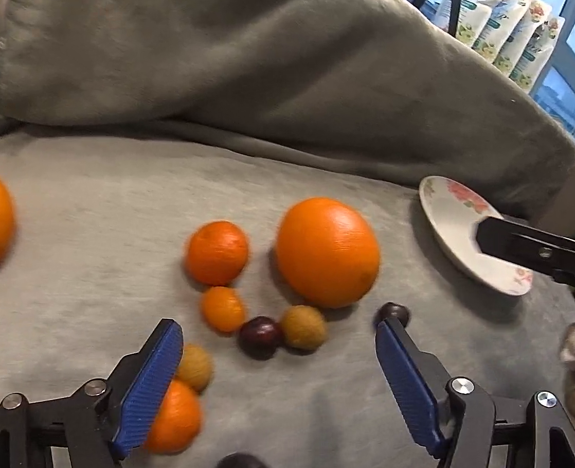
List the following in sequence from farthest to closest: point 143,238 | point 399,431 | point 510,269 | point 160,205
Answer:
point 510,269 > point 160,205 > point 143,238 > point 399,431

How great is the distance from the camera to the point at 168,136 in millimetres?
283

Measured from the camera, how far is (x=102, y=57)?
0.675ft

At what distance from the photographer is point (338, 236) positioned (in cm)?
18.7

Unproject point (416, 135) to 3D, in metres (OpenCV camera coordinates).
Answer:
(0.148, -0.113, 0.331)

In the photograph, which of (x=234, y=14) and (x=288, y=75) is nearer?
(x=234, y=14)

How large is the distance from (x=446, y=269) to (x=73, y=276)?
0.32 metres

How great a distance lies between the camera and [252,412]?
0.15m

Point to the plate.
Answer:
[447, 226]

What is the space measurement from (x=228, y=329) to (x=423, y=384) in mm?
117

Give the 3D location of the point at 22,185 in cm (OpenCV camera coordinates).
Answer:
(-21.2, -4.0, 18.6)

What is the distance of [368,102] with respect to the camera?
28.8 centimetres

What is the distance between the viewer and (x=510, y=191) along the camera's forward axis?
1.390ft

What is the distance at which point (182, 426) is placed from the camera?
0.364 ft

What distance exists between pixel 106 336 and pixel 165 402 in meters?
0.06

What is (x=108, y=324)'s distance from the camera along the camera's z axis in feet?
0.49

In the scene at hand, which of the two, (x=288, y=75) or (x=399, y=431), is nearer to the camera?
(x=399, y=431)

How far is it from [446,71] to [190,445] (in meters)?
0.38
